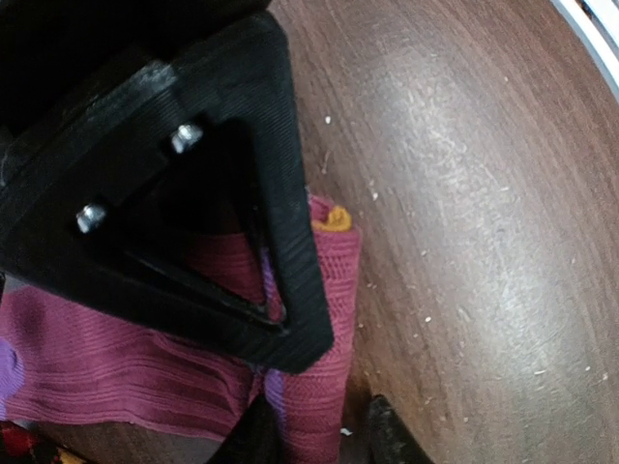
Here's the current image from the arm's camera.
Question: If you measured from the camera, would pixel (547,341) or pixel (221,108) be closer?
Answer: pixel (221,108)

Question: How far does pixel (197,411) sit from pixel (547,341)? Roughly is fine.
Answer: about 0.13 metres

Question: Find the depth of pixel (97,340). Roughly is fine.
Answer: about 0.11 metres

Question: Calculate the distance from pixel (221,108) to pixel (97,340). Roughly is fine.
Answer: about 0.11 metres

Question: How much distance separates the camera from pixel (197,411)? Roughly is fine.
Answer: about 0.10 metres

